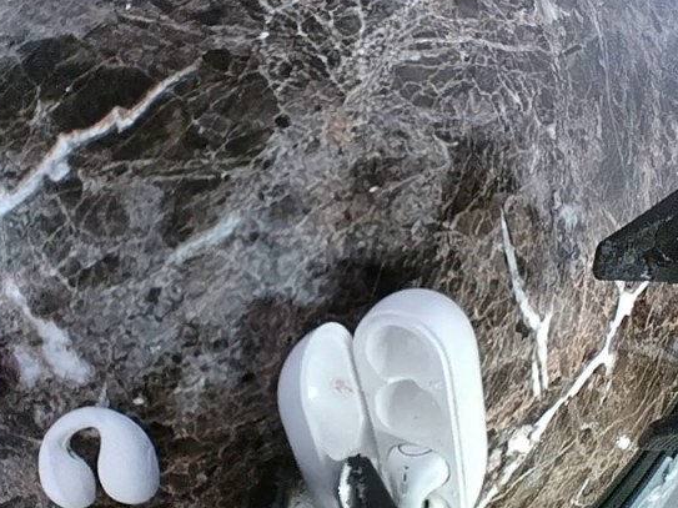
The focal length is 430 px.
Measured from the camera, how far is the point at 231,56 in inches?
3.45

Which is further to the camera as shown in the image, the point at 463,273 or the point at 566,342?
the point at 566,342

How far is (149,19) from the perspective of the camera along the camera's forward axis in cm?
7.8

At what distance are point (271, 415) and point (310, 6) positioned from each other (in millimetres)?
101

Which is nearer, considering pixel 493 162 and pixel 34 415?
pixel 34 415

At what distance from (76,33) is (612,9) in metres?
0.227

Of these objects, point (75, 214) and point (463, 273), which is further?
point (463, 273)

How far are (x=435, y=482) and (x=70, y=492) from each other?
8.2 cm

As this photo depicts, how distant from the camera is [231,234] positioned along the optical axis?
3.58 inches

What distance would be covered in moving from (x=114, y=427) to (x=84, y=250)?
0.037 metres

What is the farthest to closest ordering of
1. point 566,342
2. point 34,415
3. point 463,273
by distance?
point 566,342 > point 463,273 > point 34,415

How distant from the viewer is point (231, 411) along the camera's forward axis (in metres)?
0.093

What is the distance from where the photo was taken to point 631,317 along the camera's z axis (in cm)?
17.4

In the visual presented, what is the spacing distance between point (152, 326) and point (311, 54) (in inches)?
2.87

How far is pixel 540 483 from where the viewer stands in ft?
0.499

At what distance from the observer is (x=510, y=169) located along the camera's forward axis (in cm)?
12.7

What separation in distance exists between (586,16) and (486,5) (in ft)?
0.231

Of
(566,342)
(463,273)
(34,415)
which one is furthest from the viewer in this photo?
(566,342)

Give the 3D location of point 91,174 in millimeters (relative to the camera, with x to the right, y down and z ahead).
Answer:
(-51, -16, 77)

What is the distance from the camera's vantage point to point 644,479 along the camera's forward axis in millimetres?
219

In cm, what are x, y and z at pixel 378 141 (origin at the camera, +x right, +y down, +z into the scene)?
(1.0, -2.8, 10.5)

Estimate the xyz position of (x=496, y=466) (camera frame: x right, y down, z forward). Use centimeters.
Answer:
(5.8, 7.7, 13.7)

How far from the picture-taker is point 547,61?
13.5cm
